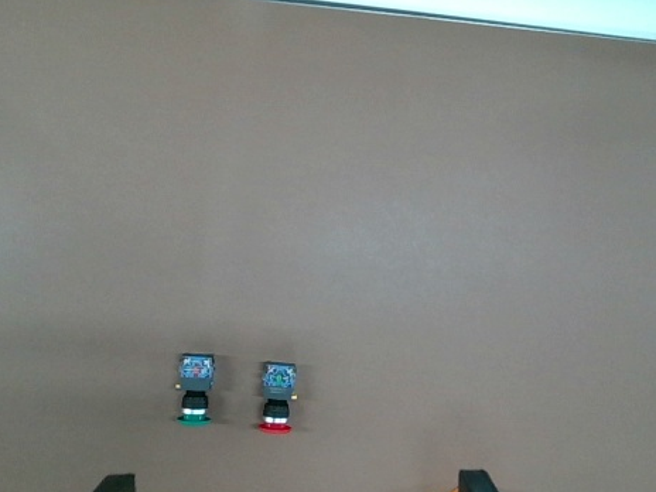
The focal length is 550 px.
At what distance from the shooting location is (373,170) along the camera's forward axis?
2.123 feet

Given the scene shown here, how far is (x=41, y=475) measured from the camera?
0.612 meters

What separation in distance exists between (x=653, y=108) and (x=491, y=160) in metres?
0.211

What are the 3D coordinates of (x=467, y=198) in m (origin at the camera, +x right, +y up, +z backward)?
(0.164, 0.055, -0.649)

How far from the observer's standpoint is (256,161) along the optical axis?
2.111 ft

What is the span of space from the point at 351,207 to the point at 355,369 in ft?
0.623

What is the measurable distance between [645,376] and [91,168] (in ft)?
2.296

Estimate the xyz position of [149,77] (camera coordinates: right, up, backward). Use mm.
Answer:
(-206, 194, -645)

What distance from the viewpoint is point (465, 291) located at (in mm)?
642

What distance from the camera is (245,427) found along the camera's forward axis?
624 millimetres

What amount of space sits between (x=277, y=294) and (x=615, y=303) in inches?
15.90

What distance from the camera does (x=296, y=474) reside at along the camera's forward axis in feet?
2.040

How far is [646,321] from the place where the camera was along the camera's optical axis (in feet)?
2.121

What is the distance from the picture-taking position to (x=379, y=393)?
63.1cm

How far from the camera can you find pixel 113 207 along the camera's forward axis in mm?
635

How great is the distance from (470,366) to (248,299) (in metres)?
0.272

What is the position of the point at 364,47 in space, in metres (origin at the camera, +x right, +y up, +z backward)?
(0.042, 0.232, -0.656)

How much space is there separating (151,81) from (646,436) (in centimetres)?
72.2
